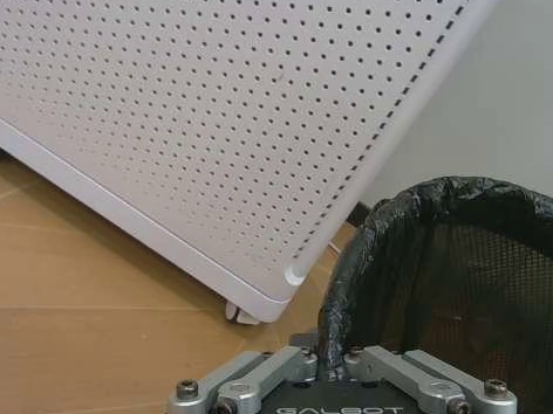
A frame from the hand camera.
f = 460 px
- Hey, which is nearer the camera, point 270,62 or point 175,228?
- Point 270,62 is closest.
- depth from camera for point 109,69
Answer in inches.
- Its depth is about 22.6 inches.
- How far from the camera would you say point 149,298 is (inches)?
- About 25.2 inches from the camera.
